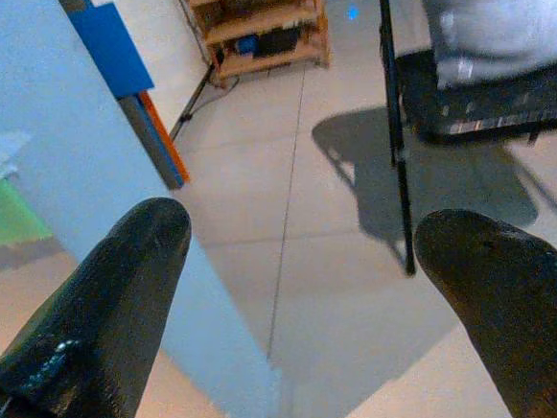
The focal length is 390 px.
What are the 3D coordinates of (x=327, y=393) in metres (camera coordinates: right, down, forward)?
(0.092, 0.348, 0.742)

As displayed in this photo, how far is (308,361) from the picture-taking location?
0.789 meters

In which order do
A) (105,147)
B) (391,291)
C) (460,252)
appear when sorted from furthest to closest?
(391,291) → (105,147) → (460,252)

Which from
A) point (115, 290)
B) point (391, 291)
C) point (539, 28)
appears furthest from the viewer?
point (391, 291)

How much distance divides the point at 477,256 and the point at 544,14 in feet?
2.503

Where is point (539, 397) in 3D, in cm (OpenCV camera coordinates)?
(4.4, 3.2, 6.6)

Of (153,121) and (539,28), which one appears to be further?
(153,121)

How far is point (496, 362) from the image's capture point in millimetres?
78

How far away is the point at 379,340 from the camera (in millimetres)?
779

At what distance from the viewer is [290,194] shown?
3.726ft

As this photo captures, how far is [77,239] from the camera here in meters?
0.279

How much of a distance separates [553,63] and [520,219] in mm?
343

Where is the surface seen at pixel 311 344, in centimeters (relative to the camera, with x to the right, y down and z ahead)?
(6.7, 28.0, 81.1)

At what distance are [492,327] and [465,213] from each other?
0.028 m

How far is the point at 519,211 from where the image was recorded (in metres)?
0.873

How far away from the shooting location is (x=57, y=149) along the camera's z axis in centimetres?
27.0

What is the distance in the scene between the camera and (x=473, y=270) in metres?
0.082

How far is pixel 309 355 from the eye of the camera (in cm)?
79.8

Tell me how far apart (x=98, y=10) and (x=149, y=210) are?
0.989 metres

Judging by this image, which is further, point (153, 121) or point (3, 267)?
point (153, 121)

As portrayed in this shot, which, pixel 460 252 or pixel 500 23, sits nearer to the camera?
pixel 460 252

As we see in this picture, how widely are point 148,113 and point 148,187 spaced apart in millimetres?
814

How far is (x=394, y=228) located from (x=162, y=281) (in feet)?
2.974
